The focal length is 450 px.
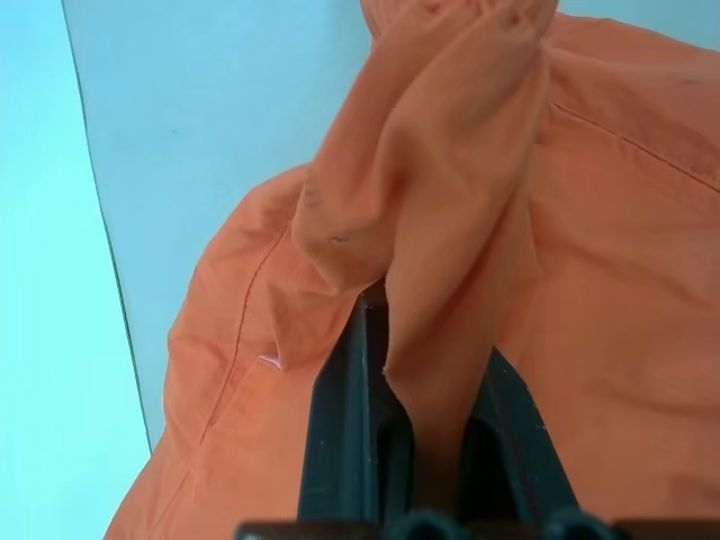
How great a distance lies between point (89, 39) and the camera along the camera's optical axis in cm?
40.1

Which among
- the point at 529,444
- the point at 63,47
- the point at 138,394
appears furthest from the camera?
the point at 63,47

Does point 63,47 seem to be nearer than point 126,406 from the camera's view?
No

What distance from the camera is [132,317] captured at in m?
0.312

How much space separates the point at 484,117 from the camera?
66 millimetres

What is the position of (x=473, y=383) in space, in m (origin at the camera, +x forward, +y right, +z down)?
(0.066, 0.017, 0.017)

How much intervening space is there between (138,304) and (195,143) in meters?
0.123

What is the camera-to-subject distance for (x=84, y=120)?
1.243ft

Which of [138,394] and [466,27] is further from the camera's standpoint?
[138,394]

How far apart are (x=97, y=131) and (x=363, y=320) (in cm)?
39.4

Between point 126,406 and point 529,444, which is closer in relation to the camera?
point 529,444

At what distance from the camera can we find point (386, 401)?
6.1 cm

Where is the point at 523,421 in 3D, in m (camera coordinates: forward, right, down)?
(0.062, 0.023, 0.022)

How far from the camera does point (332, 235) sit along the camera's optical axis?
0.075 metres

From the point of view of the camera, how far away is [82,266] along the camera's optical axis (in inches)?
13.45

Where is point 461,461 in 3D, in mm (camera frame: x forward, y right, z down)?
(64, 15, 29)

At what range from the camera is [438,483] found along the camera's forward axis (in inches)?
2.54

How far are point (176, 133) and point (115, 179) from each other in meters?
0.064

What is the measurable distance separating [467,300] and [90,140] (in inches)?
15.97

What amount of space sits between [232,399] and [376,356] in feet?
0.259

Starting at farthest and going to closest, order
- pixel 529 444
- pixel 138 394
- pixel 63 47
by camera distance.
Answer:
pixel 63 47, pixel 138 394, pixel 529 444

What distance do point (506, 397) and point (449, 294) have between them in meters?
0.017

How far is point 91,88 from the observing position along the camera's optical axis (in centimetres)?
38.7
